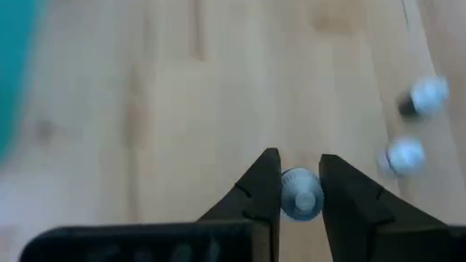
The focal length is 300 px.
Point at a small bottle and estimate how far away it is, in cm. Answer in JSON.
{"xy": [303, 197], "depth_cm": 8.9}
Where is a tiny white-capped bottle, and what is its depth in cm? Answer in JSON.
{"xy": [425, 99], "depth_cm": 18.9}
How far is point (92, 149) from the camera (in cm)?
21.6
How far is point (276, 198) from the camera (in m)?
0.07
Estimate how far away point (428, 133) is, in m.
0.21
